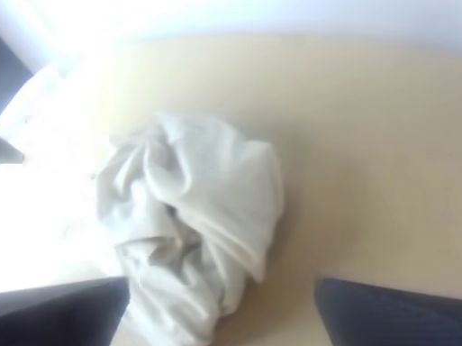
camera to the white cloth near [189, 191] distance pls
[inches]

9.0 inches

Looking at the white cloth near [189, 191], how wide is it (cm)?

14.4 centimetres

